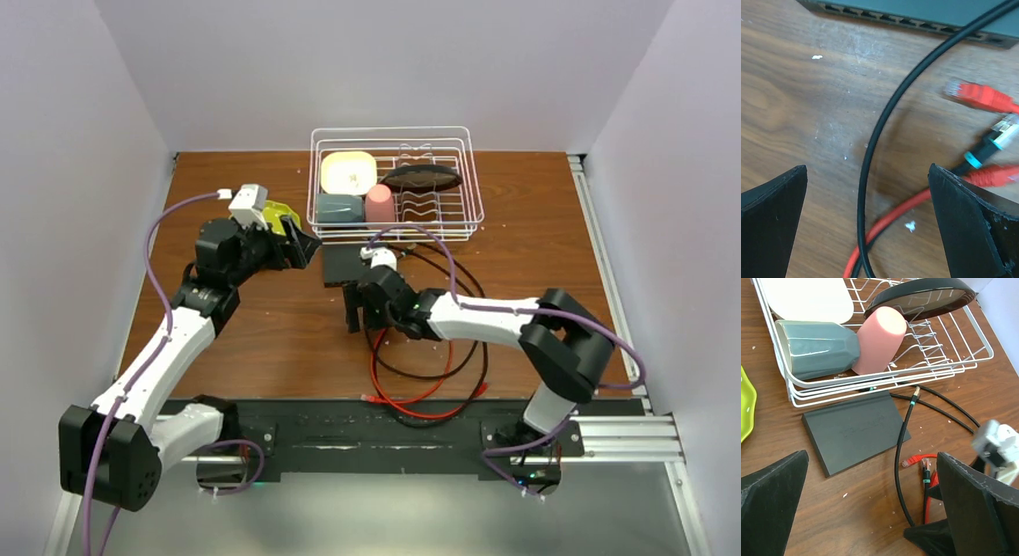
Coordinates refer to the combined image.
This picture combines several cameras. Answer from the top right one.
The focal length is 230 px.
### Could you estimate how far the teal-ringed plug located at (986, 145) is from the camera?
The camera is separated from the teal-ringed plug located at (986, 145) by 15.8 cm.

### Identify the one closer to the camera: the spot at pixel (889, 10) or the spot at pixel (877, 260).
Of the spot at pixel (889, 10) and the spot at pixel (877, 260), nearest the camera position is the spot at pixel (889, 10).

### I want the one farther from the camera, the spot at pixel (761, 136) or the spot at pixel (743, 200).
Between the spot at pixel (743, 200) and the spot at pixel (761, 136), the one that lies farther from the camera is the spot at pixel (761, 136).

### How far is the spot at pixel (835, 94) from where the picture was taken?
The depth of the spot at pixel (835, 94) is 19.0 cm.

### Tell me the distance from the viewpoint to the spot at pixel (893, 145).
By my estimate, the spot at pixel (893, 145) is 18.5 cm from the camera.

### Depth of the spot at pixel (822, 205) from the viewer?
Measured from the camera, the spot at pixel (822, 205) is 20.7 cm away.

